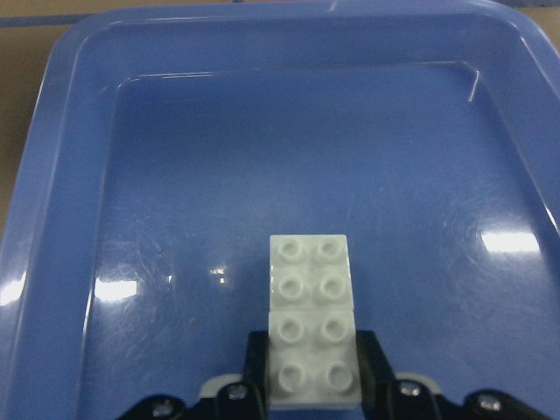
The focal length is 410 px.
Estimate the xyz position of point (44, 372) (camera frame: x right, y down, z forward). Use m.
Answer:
(-0.086, 0.058, 0.146)

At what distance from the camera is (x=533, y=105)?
21.4 cm

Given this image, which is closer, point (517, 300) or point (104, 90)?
point (517, 300)

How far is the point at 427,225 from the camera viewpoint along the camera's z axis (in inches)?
7.83

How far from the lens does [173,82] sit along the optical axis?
0.24 metres

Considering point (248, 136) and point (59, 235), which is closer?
point (59, 235)

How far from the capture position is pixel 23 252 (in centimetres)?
15.2

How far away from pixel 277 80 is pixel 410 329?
0.520ft

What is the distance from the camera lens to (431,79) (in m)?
0.25

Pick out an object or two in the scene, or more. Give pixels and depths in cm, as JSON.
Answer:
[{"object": "blue tray", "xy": [97, 175], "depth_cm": 20.4}]

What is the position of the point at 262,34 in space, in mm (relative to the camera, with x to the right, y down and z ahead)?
(-11, -101, 234)

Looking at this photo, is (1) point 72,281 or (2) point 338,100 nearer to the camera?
(1) point 72,281

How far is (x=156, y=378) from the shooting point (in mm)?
161

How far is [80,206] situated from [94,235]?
0.049ft

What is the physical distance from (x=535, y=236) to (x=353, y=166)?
94 mm

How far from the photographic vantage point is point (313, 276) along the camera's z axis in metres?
0.16

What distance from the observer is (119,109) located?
0.755ft

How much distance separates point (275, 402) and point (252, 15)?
197 millimetres
